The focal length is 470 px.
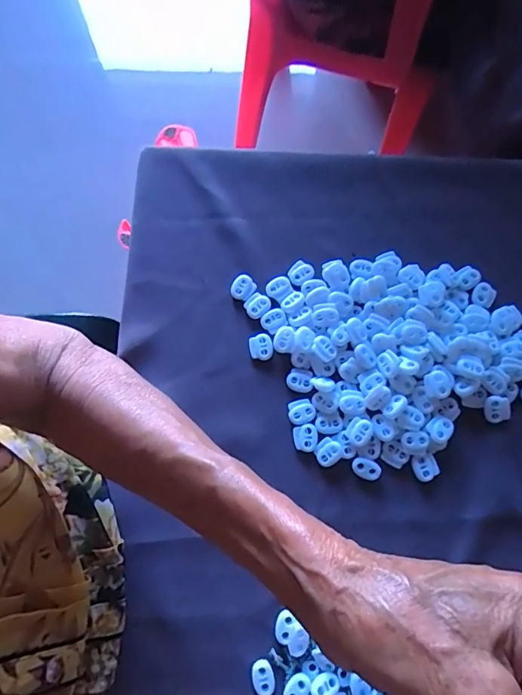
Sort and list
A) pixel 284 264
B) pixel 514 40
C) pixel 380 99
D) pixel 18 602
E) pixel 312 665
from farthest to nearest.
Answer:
pixel 380 99
pixel 514 40
pixel 284 264
pixel 312 665
pixel 18 602

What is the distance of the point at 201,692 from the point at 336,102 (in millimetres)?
1090

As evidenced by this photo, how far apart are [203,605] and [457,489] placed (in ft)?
0.706

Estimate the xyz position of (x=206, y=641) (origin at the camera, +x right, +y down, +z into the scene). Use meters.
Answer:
(-0.040, 0.216, 0.341)

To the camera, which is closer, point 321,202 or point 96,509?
point 96,509

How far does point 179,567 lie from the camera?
0.356 meters

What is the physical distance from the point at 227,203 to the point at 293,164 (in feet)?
0.226

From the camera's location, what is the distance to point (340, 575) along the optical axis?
0.585ft

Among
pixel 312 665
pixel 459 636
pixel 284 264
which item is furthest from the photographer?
pixel 284 264

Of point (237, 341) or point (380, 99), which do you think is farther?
point (380, 99)

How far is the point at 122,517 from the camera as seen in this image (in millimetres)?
359

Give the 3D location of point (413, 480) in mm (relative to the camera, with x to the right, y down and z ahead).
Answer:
(121, 105, 368)

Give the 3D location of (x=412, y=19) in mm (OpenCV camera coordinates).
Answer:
(194, -421, 597)

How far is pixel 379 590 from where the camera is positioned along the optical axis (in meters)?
0.170

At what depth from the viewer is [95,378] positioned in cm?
26.0

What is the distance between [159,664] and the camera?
0.335m

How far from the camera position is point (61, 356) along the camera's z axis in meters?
0.263

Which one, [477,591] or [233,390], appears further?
[233,390]

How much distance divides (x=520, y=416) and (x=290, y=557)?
0.277 m

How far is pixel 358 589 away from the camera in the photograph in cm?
17.3

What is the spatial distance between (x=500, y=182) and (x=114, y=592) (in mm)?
470

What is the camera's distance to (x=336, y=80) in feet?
3.225

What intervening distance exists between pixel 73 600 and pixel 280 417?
189 mm
